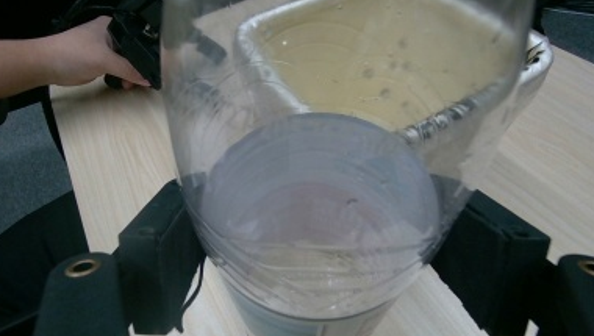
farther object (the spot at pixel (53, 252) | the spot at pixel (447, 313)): the spot at pixel (53, 252)
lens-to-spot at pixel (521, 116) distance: 0.38 m
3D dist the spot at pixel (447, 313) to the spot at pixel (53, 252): 0.41 m
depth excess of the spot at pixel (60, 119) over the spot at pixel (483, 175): 0.07 m
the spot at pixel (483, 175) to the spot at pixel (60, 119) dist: 0.48 m
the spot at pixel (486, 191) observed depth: 0.32 m
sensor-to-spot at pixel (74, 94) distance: 0.44 m
